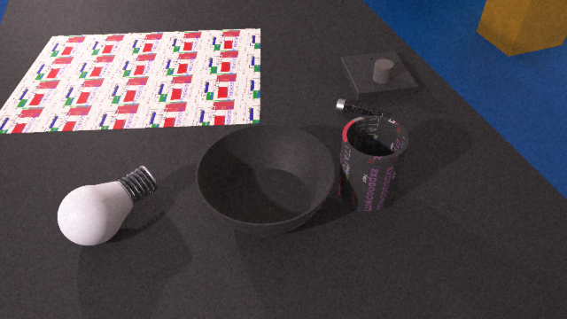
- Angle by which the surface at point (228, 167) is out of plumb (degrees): 29 deg
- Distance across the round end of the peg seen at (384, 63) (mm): 21 mm
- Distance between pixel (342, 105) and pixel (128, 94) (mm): 251 mm
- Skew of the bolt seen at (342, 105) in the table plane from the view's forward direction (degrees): 65 deg
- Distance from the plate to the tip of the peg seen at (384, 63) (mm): 20 mm
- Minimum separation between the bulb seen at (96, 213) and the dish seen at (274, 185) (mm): 40 mm
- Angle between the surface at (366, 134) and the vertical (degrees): 1 deg
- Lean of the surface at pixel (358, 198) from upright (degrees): 1 deg
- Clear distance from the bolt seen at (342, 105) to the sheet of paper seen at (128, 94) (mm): 83 mm
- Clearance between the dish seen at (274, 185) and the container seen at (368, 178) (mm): 7 mm
